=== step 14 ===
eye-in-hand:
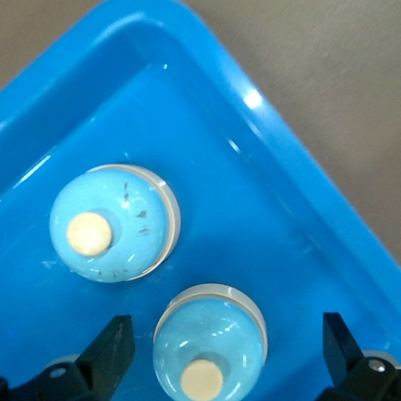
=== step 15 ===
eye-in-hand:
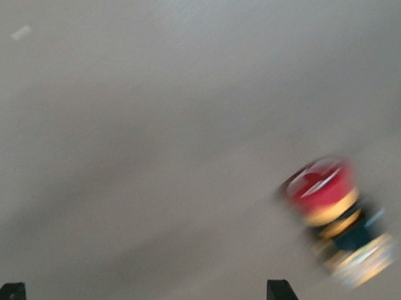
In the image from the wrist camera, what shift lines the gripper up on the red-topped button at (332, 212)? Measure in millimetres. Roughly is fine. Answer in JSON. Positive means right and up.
{"right_mm": 109, "up_mm": 5}
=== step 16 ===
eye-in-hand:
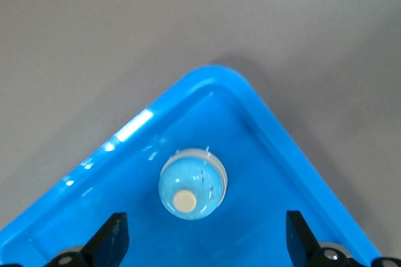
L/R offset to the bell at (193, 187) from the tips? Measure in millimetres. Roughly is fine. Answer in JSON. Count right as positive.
{"right_mm": -15}
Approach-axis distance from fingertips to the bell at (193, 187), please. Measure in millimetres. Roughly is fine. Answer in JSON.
{"result_mm": 63}
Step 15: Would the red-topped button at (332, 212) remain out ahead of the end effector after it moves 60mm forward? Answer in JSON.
{"result": true}
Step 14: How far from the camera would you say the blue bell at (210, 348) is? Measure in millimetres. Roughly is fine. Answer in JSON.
{"result_mm": 157}
